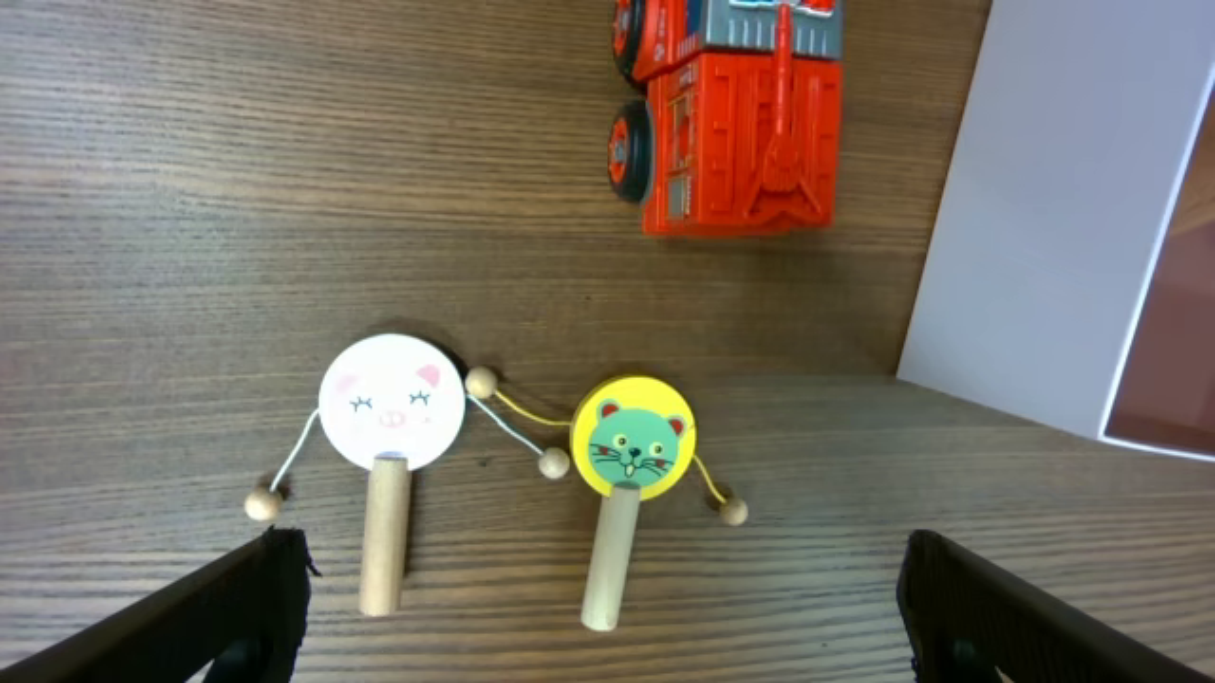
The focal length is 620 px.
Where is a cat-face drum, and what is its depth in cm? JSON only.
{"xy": [635, 425], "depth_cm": 23.9}
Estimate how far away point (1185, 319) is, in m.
0.305
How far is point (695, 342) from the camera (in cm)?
25.0
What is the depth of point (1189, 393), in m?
0.313
